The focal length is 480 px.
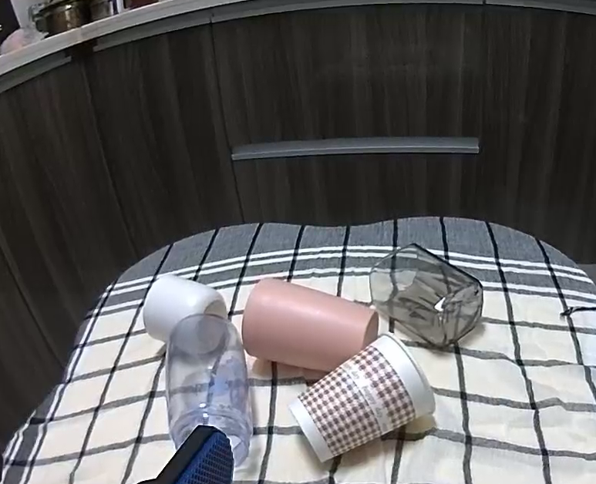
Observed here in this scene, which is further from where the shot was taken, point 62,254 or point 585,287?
point 62,254

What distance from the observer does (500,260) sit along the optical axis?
514 millimetres

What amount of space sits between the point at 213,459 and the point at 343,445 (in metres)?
0.237

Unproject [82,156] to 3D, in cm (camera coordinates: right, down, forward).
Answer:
(-58.2, -23.2, 116.2)

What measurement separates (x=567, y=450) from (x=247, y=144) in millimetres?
999

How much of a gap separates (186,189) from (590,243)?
1066mm

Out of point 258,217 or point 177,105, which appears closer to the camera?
point 177,105

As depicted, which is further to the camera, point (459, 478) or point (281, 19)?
point (281, 19)

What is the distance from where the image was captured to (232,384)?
1.152ft

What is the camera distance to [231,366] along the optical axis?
36.7 centimetres

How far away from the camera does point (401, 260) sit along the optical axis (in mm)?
543

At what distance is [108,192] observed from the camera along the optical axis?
1276 millimetres

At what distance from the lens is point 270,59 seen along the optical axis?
1028mm

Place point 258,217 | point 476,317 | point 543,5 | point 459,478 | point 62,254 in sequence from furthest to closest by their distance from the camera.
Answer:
point 258,217 → point 62,254 → point 543,5 → point 476,317 → point 459,478

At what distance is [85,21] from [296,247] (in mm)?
1431

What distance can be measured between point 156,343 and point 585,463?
1.391 ft

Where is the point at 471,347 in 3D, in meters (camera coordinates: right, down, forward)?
(0.157, 0.096, 0.408)

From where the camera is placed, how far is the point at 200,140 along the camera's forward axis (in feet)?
3.844

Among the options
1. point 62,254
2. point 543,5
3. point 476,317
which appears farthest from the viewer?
point 62,254

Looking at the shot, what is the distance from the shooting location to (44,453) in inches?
14.91

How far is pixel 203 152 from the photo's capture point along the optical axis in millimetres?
1189

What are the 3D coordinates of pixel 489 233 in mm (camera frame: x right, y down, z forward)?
(241, -13, 569)

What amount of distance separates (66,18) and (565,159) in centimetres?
165.9
